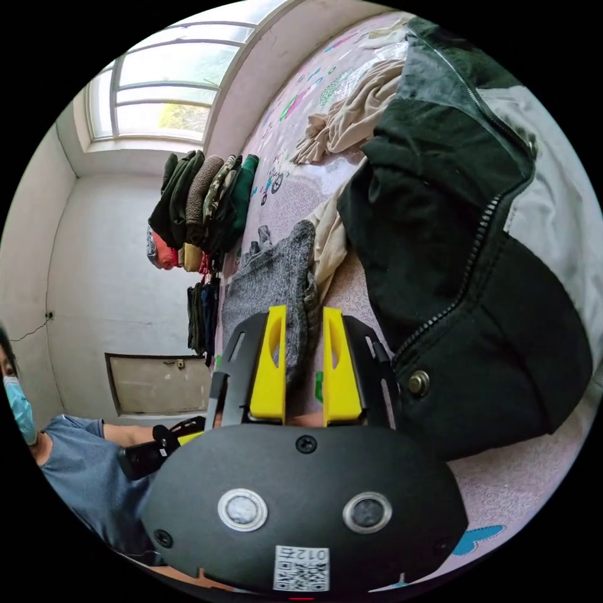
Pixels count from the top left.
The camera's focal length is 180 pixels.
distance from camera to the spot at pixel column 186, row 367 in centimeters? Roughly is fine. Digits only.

269

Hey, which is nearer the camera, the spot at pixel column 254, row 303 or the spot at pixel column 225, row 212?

spot at pixel column 254, row 303

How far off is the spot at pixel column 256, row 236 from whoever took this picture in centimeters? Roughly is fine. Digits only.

60

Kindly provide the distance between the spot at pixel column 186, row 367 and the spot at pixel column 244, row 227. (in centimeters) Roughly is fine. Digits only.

301

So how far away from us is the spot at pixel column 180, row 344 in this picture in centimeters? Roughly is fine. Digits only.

260

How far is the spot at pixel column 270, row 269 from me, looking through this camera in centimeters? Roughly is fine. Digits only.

43

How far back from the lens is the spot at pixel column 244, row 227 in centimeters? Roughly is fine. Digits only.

77

